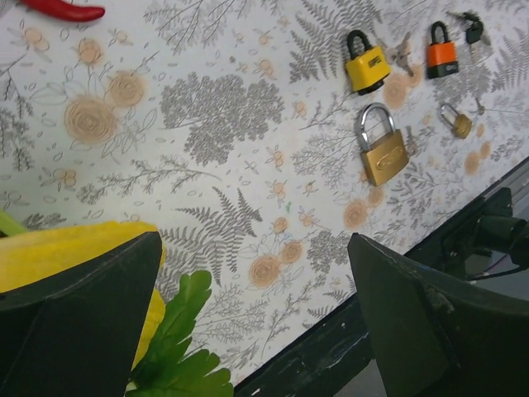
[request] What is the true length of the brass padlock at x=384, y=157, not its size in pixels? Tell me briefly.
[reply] End to end, the brass padlock at x=384, y=157 spans about 4 inches.
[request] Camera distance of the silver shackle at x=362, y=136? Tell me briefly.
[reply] The range from the camera to the silver shackle at x=362, y=136 is 16 inches.
